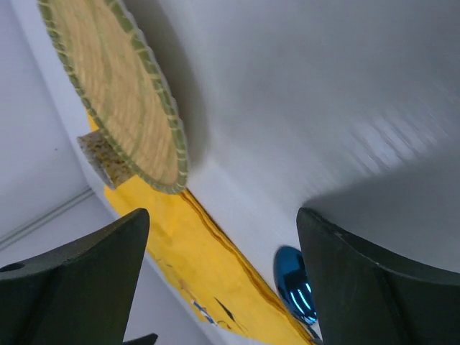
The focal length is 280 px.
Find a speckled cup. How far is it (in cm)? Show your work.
Position in the image: (108, 164)
Endpoints: (84, 135), (122, 182)
Size in pixels = sqrt((122 - 84)^2 + (182 - 135)^2) = 60 px
True size ≈ 6.3 cm
Distance = focal length * true size / size in pixels = 280 * 6.3 / 60 = 29.4 cm
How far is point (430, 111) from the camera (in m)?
0.078
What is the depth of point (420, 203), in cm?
9.6
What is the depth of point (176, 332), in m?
0.947
